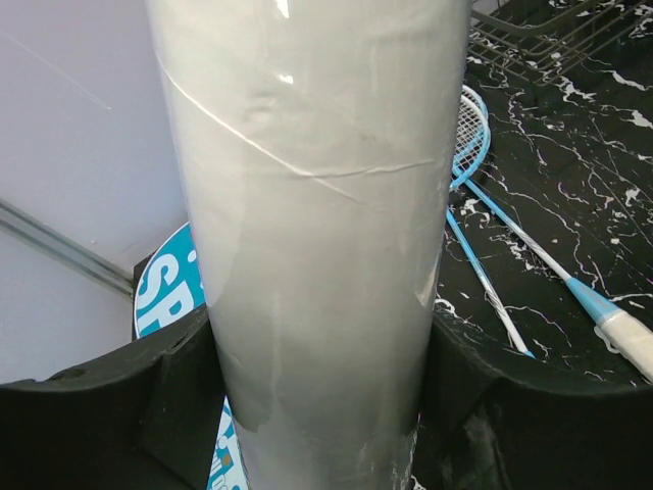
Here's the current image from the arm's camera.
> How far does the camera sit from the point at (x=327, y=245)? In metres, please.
0.077
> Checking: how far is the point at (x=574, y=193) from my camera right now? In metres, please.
0.409
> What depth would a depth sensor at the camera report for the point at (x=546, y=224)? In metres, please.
0.407
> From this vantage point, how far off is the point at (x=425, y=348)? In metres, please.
0.106
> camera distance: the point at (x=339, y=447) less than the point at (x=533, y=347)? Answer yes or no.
yes
